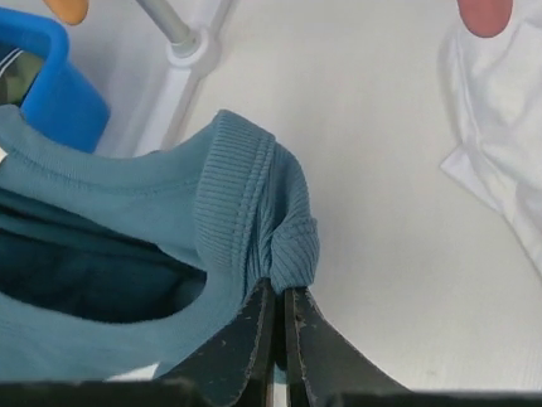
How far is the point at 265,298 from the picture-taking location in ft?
0.40

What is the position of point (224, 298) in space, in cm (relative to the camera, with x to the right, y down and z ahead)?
(-1.6, 3.3, 17.4)

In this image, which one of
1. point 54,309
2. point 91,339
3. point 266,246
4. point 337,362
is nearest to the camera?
point 337,362

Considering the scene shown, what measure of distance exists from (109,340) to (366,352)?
0.876 ft

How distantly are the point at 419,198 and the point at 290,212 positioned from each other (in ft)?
1.05

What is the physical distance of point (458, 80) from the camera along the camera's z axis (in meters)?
0.43

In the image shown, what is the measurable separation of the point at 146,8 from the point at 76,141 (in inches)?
6.67

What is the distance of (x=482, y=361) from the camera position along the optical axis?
0.40 metres

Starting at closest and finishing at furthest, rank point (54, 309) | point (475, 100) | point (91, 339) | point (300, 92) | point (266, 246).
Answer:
point (266, 246)
point (91, 339)
point (54, 309)
point (475, 100)
point (300, 92)

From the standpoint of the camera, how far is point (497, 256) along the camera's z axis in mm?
416

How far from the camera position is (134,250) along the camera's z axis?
0.27 meters

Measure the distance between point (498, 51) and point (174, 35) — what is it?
0.32 m

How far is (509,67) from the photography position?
39.3 centimetres

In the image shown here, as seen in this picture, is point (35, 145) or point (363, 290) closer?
point (35, 145)

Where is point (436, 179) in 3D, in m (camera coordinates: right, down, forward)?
(0.154, -0.022, 0.453)

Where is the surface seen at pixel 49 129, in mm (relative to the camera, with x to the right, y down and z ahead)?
(-224, -75, 512)

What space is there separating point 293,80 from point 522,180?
257 mm

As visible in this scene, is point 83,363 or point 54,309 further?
point 54,309

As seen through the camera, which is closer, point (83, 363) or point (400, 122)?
point (83, 363)

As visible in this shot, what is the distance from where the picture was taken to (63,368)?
25.2 cm

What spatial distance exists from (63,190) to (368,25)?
39.5cm

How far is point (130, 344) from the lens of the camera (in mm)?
219

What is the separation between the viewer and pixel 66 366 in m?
0.25
